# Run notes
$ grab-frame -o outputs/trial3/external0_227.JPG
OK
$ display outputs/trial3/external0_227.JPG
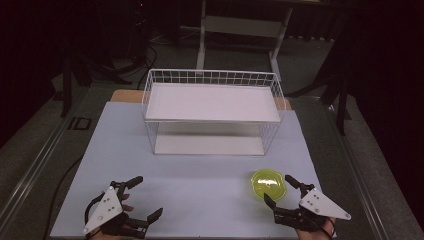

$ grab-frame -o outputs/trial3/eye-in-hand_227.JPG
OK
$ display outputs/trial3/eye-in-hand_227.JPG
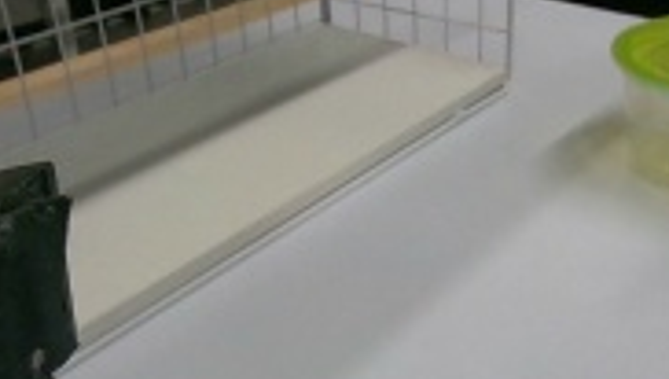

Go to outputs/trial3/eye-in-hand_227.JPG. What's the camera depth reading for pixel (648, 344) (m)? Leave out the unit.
0.293
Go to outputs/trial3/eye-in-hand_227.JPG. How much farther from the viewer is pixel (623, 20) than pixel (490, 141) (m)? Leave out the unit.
0.158
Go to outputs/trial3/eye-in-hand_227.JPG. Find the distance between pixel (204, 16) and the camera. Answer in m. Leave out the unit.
0.624
